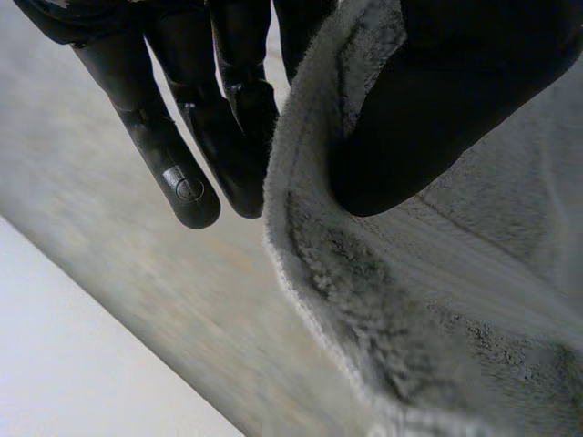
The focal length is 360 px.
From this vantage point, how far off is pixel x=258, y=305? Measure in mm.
Close to 588 mm.
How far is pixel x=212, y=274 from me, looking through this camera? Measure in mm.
Estimated at 617 mm.
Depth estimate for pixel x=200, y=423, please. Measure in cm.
Roughly 55.9 cm.
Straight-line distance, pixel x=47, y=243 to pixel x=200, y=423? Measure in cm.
Around 47.7 cm, point to point.
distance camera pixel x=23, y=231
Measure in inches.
Looks like 29.3 in.
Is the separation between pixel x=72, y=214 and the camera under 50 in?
yes
